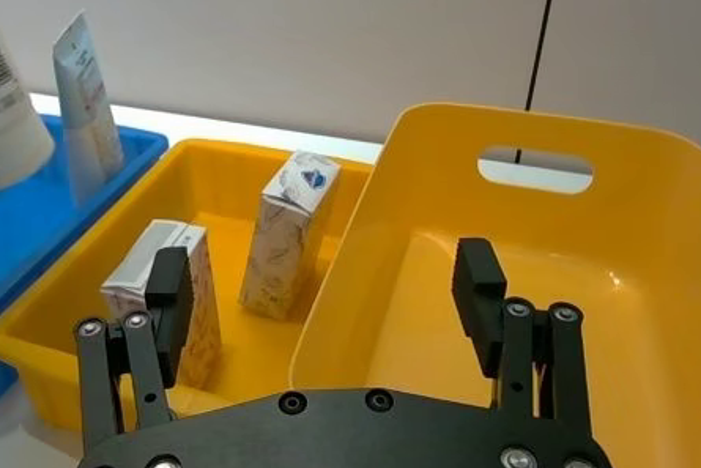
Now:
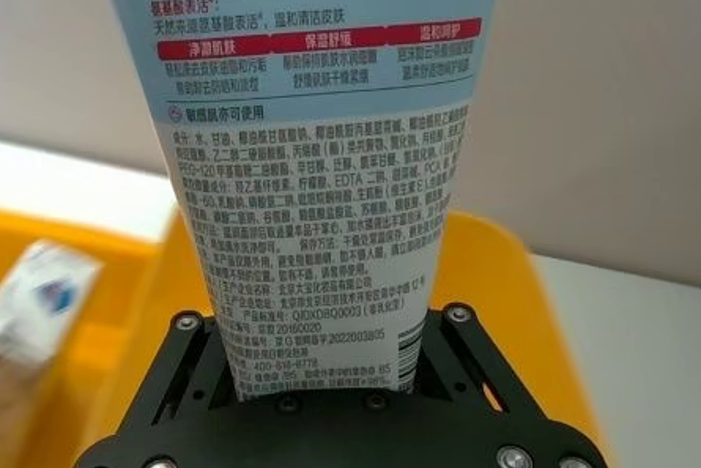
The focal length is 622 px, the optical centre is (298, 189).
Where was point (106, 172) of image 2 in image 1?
[335, 141]
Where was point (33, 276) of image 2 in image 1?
[299, 166]
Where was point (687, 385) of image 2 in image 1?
out of view
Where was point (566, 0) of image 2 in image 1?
out of view
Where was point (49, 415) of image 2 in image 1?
[305, 288]
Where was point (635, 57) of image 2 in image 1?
out of view
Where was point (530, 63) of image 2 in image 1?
out of view
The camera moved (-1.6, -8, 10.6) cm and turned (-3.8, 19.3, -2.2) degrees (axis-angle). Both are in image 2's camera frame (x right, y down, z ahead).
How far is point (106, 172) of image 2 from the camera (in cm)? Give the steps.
In image 1: (335, 141)
Lens distortion: small
Without the rotation = (335, 141) rotated by (3.8, -19.3, 2.2) degrees = (123, 94)
Disparity in y = 94 - 172 = -78 px
Pixels from centre = 94 - 189 = -95 px
Depth = (focal length * move down - pixels from centre * move ahead) / disparity = (622 * (-8) - (-95) * 10.6) / (-78) = (-4976 - (-1007)) / (-78) = -3969 / (-78) = 50.9 cm
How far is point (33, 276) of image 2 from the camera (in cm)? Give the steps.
In image 1: (299, 166)
Lens distortion: small
Without the rotation = (299, 166) rotated by (3.8, -19.3, 2.2) degrees = (83, 117)
Disparity in y = 117 - 276 = -159 px
Pixels from centre = 117 - 189 = -72 px
Depth = (focal length * move down - pixels from centre * move ahead) / disparity = (622 * (-8) - (-72) * 10.6) / (-159) = (-4976 - (-763.2)) / (-159) = -4212.8 / (-159) = 26.5 cm
